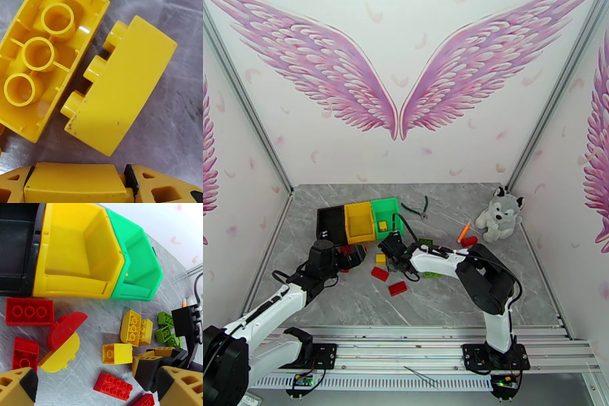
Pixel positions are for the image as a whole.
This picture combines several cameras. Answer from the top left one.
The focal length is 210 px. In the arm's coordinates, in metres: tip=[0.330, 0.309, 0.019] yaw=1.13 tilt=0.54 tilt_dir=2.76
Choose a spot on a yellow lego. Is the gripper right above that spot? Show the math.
Yellow lego: pixel (74, 186)
Going straight down, the gripper lands at: (82, 176)
Offset right in the image ≈ -0.003 m
Offset up in the image ≈ 0.005 m (measured parallel to the ground, though from here the point appears below the landing spot)
Image right, in the arm's axes = (cos(yaw), sin(yaw)) = (cos(1.13), sin(1.13)) = (0.427, 0.904)
Image up, in the arm's axes = (-sin(yaw), cos(yaw)) = (-0.904, 0.427)
Move = offset right · image right + offset up · image up = -0.003 · (0.427, 0.904) + 0.005 · (-0.904, 0.427) = (-0.006, -0.001) m
New position = tip + move = (0.330, 0.309) + (-0.006, -0.001) = (0.324, 0.308) m
Length of the move = √((-0.006)² + (-0.001)²) = 0.006 m
Lined up (within 0.02 m)? 0.006 < 0.02, so yes
